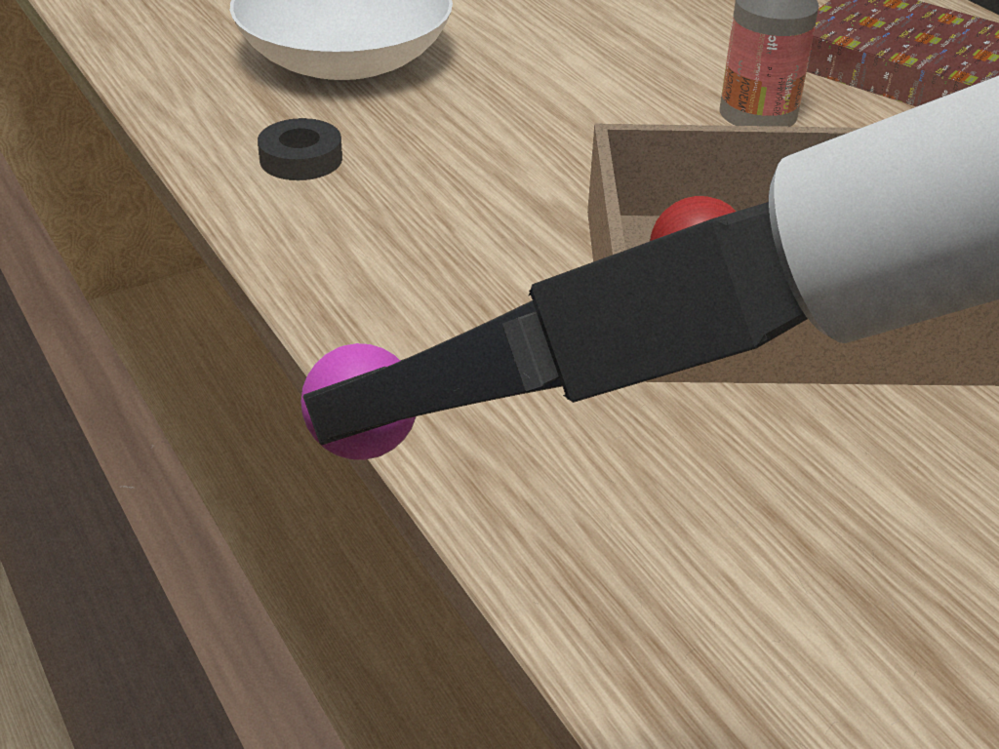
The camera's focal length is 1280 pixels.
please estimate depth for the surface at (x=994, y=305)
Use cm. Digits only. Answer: 77.7
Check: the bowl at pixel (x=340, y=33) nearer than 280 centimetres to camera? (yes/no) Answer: yes
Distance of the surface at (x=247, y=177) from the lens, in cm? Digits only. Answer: 99.5
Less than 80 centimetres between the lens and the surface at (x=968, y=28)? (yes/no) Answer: no
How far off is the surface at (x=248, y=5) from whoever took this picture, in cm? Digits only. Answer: 114.9
